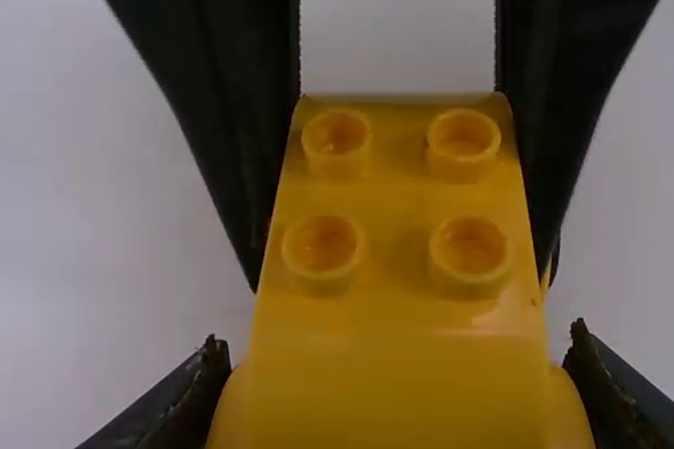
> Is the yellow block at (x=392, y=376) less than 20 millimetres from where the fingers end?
No.
